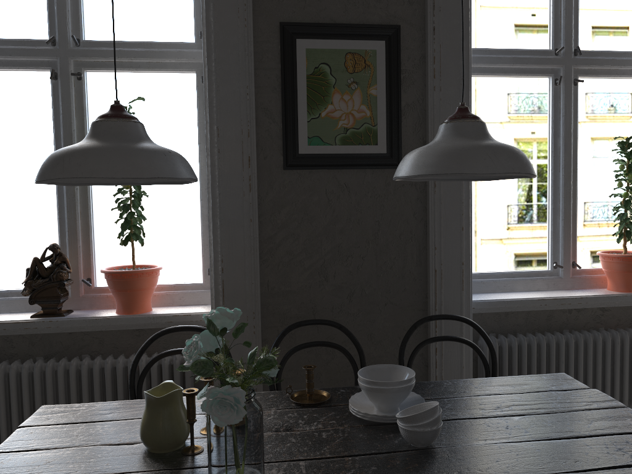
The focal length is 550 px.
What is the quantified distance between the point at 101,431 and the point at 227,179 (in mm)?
1083

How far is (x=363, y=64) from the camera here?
2358mm

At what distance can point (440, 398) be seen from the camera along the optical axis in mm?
1853

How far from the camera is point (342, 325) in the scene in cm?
226

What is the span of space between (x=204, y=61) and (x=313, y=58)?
456 millimetres

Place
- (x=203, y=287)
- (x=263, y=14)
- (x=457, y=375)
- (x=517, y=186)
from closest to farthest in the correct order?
(x=263, y=14) < (x=457, y=375) < (x=203, y=287) < (x=517, y=186)

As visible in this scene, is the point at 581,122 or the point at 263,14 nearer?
the point at 263,14

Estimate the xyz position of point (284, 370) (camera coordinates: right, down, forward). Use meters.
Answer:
(-0.24, 0.58, 2.40)

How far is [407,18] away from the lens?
7.80ft

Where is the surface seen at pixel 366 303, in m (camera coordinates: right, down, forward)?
(0.12, 0.30, 2.43)

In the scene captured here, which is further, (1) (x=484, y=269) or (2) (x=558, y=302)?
(1) (x=484, y=269)

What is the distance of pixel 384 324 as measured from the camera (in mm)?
2447

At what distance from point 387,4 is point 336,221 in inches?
37.9

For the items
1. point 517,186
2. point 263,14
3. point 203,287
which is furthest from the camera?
point 517,186

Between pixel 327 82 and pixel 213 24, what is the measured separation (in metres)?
0.52

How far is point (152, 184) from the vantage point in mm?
1553

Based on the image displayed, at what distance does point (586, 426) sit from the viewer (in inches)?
63.0

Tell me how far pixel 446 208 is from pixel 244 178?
0.89m

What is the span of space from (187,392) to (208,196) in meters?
1.03

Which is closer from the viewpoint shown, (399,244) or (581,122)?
(399,244)

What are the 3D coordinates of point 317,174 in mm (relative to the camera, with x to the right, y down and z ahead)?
(-96, -269, 2368)

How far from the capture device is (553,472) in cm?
134

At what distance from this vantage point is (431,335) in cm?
244
